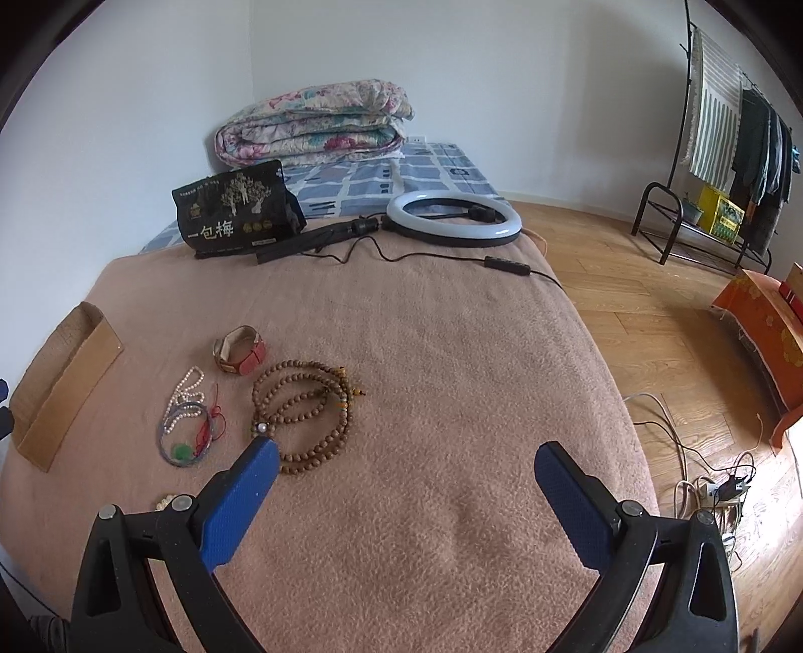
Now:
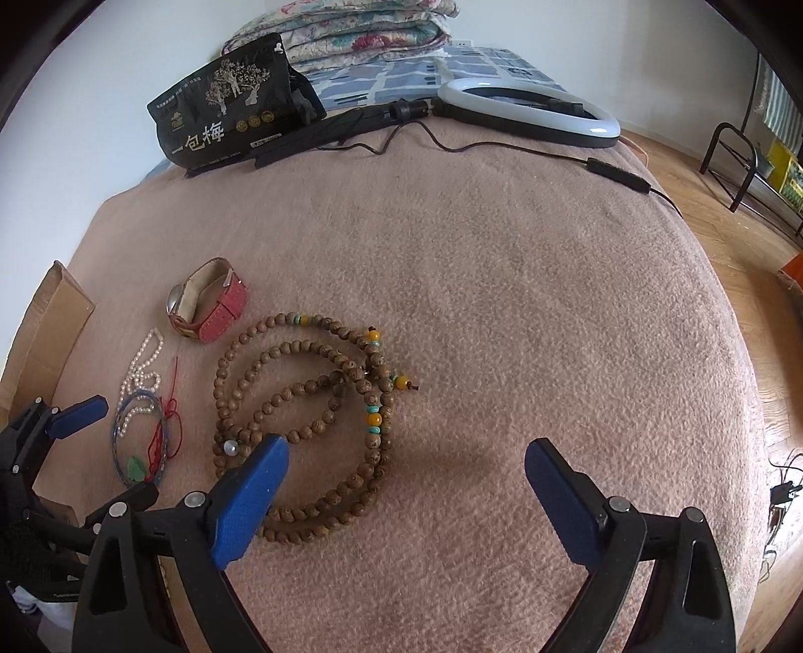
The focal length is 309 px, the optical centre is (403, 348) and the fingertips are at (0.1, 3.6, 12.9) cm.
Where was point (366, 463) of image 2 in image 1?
[340, 424]
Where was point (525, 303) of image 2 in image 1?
[423, 353]
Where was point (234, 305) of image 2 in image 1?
[260, 354]
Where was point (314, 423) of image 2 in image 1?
[313, 410]
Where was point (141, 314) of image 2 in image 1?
[177, 356]
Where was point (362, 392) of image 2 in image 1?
[338, 392]
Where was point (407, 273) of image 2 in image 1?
[360, 340]
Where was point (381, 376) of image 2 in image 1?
[347, 387]
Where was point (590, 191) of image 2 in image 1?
[480, 282]
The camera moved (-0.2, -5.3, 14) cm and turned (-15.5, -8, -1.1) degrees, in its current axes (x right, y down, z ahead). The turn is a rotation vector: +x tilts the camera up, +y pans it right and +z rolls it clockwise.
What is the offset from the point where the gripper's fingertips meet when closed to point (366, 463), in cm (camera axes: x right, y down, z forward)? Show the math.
Match in image 1: (340, 424)
Lens distortion: small
With the camera's turn undone = (340, 424) rotated by (15.5, 8, 1.1) degrees = (385, 337)
Parallax in y = 337 − 463 = -126 px
Pixels from centre = 337 − 348 = -11 px
Depth = (focal length × move down − pixels from centre × move ahead) ÷ parallax = (309 × (-5.3) − (-11) × 14) ÷ (-126) = (-1637.7 − (-154)) ÷ (-126) = -1483.7 ÷ (-126) = 11.8 cm
Right of the camera ≈ -1.5 cm
Down from the camera ≈ 4.7 cm
Offset = (right, down, depth) − fingertips = (-1.5, 4.7, 11.8) − (0.1, 3.6, 12.9) = (-1.6, 1.1, -1.1) cm
If I closed now, would that point be between the fingertips? yes
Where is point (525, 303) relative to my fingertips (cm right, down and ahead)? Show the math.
Match in image 1: (423, 353)
Lens distortion: too large to triangulate
Depth ≈ 15.7 cm
Right of the camera ≈ 6.6 cm
Down from the camera ≈ -2.4 cm
Offset = (right, down, depth) − fingertips = (6.6, -2.4, 15.7) − (0.1, 3.6, 12.9) = (6.5, -6.0, 2.8) cm
If I closed now, would that point be between the fingertips? no
